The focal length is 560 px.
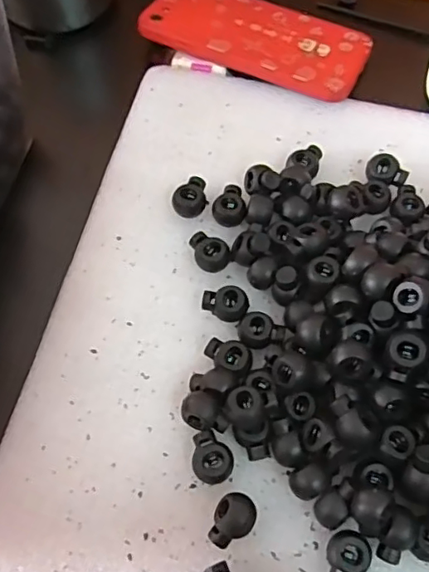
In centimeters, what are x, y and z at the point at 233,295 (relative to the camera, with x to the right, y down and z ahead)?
(0.9, 0.5, 27.4)

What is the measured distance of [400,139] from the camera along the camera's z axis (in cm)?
32.8

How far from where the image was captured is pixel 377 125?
0.333 metres

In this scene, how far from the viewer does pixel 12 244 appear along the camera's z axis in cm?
33.0

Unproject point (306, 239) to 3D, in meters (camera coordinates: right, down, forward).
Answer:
(0.045, -0.023, 0.275)

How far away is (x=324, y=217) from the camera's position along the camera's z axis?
0.960 ft

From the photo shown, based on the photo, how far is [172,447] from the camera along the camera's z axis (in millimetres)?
253

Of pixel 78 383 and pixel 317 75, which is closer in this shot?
pixel 78 383

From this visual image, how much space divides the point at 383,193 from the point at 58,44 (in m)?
0.238

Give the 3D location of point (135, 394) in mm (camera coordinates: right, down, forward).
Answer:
(-37, 51, 265)

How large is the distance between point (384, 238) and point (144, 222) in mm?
126

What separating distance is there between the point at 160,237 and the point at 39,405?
0.105 m

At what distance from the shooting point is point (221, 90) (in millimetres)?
348

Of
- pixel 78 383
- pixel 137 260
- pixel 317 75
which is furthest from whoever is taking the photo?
pixel 317 75

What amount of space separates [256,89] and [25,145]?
142 mm

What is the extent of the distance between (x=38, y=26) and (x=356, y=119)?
0.214m

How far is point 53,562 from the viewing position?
0.233 metres

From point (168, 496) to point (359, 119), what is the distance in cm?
23.6

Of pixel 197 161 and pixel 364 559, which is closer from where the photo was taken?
pixel 364 559

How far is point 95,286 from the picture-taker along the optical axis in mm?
290

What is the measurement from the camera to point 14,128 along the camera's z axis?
32.3cm

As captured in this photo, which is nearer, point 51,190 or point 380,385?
point 380,385

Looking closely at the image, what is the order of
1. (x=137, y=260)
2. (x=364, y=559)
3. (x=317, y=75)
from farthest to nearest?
(x=317, y=75), (x=137, y=260), (x=364, y=559)
